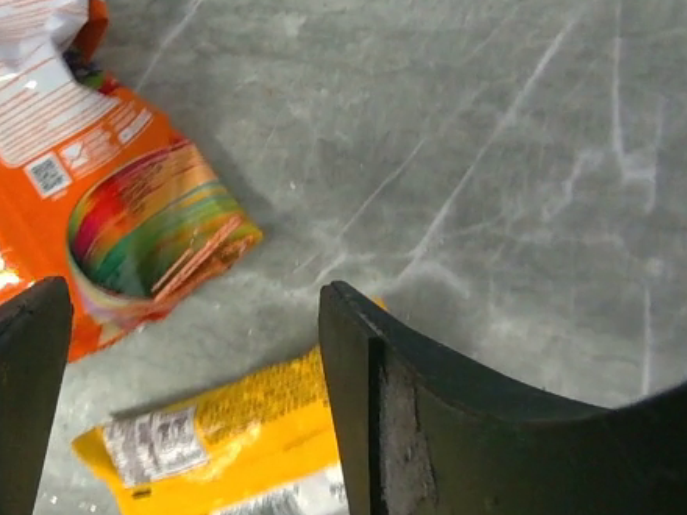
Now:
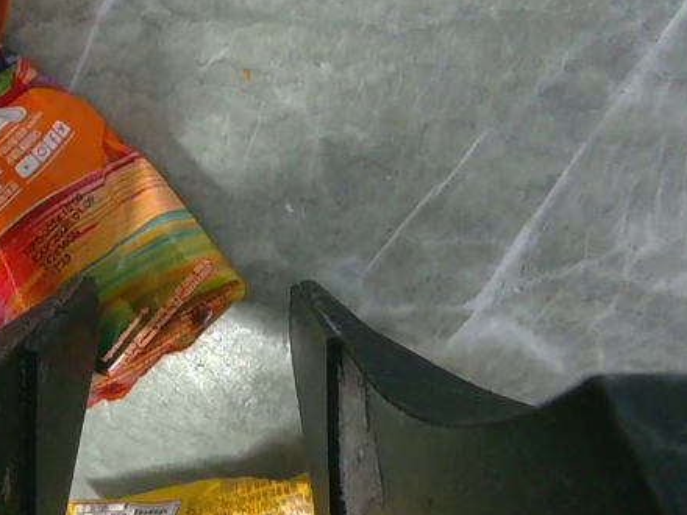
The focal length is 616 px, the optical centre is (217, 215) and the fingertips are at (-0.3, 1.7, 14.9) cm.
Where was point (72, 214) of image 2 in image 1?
[148, 175]
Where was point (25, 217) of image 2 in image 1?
[119, 172]
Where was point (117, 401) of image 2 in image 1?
[156, 324]
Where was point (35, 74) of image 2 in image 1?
[117, 79]
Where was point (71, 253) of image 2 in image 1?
[145, 203]
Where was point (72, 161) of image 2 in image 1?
[152, 137]
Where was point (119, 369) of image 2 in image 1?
[163, 297]
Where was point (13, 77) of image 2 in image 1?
[103, 79]
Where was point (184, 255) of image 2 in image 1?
[220, 212]
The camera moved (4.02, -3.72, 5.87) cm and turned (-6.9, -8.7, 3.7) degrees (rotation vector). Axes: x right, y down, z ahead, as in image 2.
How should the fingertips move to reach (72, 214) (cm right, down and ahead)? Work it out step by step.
Match in image 1: (148, 175)
Lens distortion: small
Corrected for the turn = (148, 175) rotated by (6.9, 8.7, -3.7) degrees = (237, 101)
Shift in x = 237 - 72 = 165 px
Pixels from centre = 237 - 217 = 20 px
Depth = (focal length * move right - pixels from centre * move ahead) / shift = (616 * 4.02 - 20 * 5.87) / 165 = (2476.32 - 117.4) / 165 = 2358.92 / 165 = 14.3 cm
Right of the camera = (x - centre x) * depth / focal length = (72 - 217) * 14.3 / 616 = -3.4 cm
Down from the camera = (y - centre y) * depth / focal length = (214 - 215) * 14.3 / 616 = 0.0 cm
From the fingertips = (right, down, depth) - fingertips = (-3.4, 0.0, 14.3) - (-0.3, 1.7, 14.9) = (-3.1, -1.7, -0.6) cm
Between the fingers? maybe
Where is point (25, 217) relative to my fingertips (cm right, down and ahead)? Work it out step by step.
Match in image 1: (119, 172)
Lens distortion: small
Corrected for the turn = (119, 172) rotated by (6.9, 8.7, -3.7) degrees = (208, 101)
Shift in x = 208 - 25 = 183 px
Pixels from centre = 208 - 217 = -9 px
Depth = (focal length * move right - pixels from centre * move ahead) / shift = (616 * 4.02 - (-9) * 5.87) / 183 = (2476.32 - (-52.83)) / 183 = 2529.15 / 183 = 13.8 cm
Right of the camera = (x - centre x) * depth / focal length = (25 - 217) * 13.8 / 616 = -4.3 cm
Down from the camera = (y - centre y) * depth / focal length = (217 - 215) * 13.8 / 616 = 0.0 cm
From the fingertips = (right, down, depth) - fingertips = (-4.3, 0.0, 13.8) - (-0.3, 1.7, 14.9) = (-4.0, -1.7, -1.1) cm
Between the fingers? no
